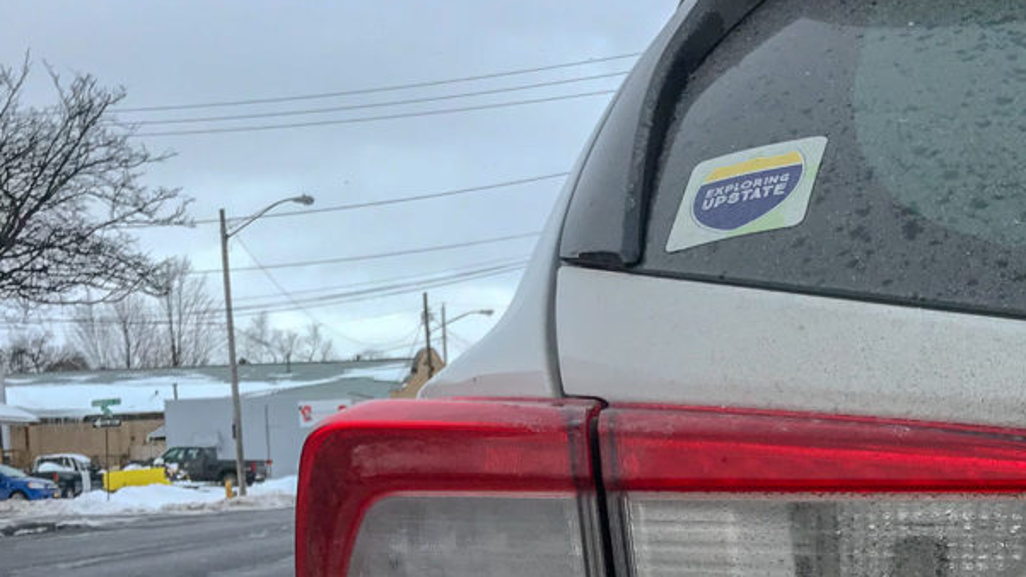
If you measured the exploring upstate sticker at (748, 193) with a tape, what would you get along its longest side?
About 7.7 centimeters

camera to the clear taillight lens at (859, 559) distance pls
About 89.2 centimeters

